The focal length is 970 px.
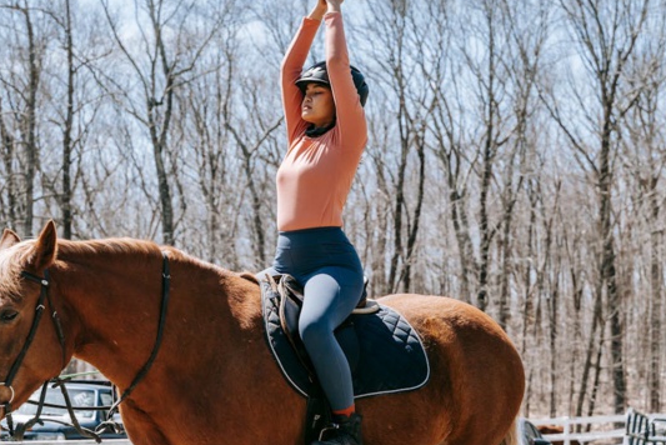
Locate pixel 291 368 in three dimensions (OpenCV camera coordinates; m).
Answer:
(-0.18, 0.65, 4.35)

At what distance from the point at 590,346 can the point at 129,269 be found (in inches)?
1163

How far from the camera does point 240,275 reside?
4.67m

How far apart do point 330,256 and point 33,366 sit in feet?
4.73

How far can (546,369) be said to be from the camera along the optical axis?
3676cm

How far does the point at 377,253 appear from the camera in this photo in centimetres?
3259

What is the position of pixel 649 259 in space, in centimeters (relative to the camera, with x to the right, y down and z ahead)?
(1214, 142, 3685)

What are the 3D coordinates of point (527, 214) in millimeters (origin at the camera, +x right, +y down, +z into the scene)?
(7698, -320, 38105)

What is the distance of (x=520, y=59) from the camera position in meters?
30.6

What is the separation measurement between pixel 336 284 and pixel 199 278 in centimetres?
63

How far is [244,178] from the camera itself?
3410 cm

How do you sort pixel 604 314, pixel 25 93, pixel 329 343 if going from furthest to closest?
1. pixel 604 314
2. pixel 25 93
3. pixel 329 343

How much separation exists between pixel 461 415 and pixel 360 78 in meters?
1.90

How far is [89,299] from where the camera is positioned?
4.13 metres

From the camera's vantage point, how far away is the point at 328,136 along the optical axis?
471 centimetres

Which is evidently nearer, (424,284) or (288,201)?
(288,201)

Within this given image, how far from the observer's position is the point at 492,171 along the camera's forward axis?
1252 inches

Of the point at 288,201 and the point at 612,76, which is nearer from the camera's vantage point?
the point at 288,201

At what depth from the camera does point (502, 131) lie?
31.1 meters

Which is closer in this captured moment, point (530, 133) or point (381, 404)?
point (381, 404)

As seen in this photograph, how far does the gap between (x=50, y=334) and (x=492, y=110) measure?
90.4 ft

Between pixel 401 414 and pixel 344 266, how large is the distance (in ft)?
2.63

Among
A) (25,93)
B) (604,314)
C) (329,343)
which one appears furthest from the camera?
(604,314)
